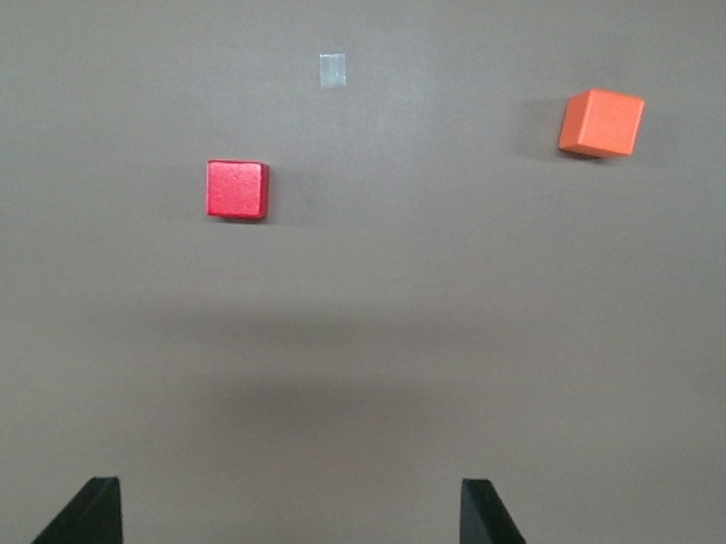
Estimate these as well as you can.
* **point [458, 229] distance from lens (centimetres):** 56.5
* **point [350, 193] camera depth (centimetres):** 55.4
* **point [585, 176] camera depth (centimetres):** 56.3
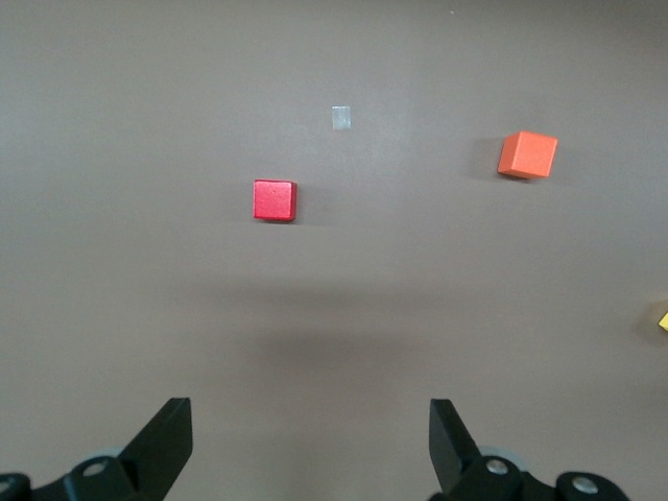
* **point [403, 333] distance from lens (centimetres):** 58.5
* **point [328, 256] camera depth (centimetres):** 56.9
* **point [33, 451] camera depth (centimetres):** 61.4
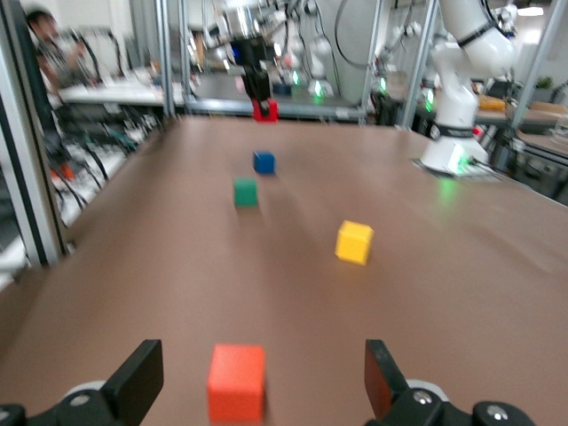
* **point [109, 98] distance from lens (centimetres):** 213.6
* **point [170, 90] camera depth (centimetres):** 153.2
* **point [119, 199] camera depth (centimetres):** 76.5
